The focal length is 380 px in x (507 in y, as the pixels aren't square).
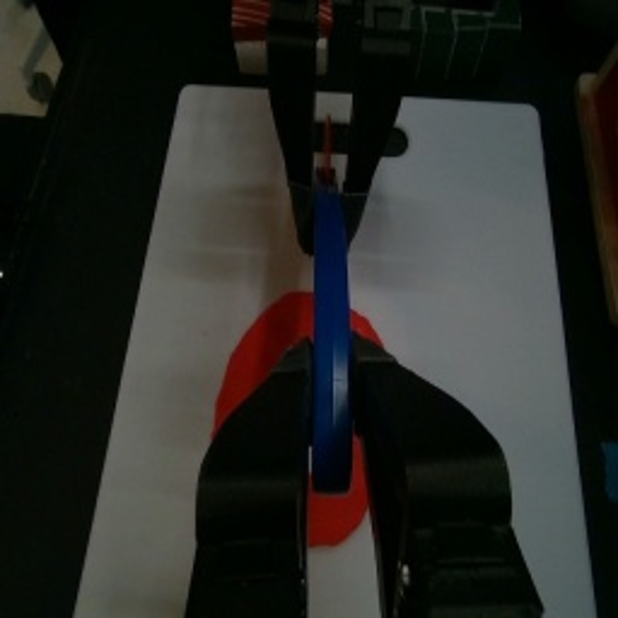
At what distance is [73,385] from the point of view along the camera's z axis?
0.806 ft

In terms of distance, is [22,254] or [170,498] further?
[22,254]

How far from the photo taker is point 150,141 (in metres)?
0.305

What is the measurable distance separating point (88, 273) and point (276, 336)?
0.145m

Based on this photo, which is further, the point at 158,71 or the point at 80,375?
the point at 158,71

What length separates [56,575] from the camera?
0.213 m

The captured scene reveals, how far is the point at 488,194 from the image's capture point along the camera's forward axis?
0.909 feet

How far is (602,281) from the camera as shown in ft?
0.838

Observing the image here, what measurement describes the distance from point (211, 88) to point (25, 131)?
6.22 inches

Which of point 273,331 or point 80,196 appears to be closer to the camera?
point 273,331

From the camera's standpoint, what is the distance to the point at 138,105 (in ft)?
1.042

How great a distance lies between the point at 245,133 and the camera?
0.986 ft

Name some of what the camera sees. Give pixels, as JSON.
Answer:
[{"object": "handle", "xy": [329, 315]}]

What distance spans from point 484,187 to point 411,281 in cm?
8.4

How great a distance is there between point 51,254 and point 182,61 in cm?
16.3

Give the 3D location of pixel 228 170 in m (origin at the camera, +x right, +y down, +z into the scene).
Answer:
(-0.062, -0.081, 0.291)

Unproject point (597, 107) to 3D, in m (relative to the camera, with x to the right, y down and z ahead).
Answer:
(0.221, -0.116, 0.287)

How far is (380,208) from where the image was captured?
0.906 feet
